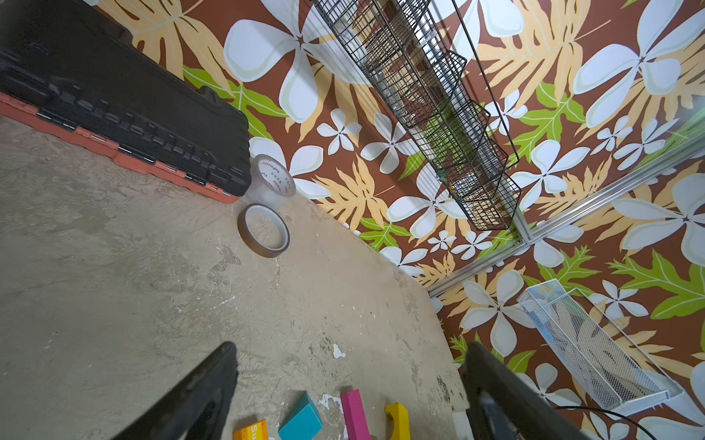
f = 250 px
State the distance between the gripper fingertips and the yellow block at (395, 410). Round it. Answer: 0.40 metres
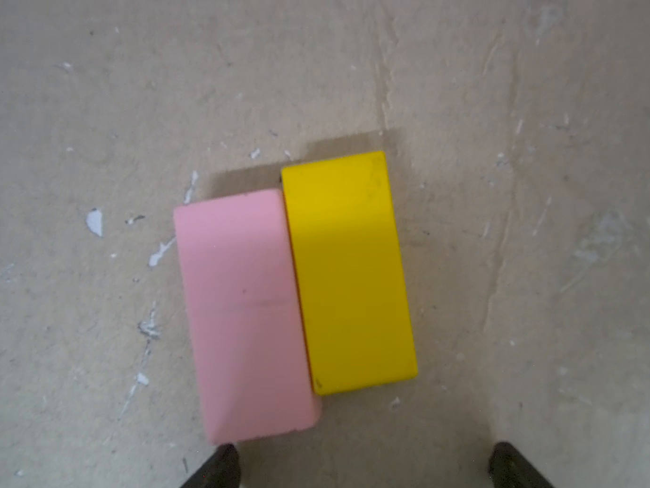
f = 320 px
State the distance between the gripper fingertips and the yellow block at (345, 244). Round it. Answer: 0.06 metres
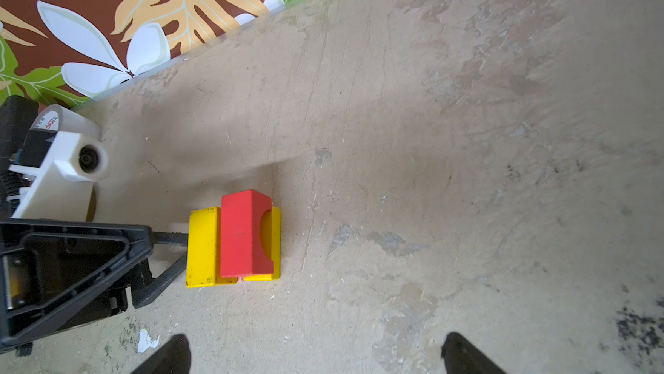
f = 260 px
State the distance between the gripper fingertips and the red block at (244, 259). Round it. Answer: 0.10 metres
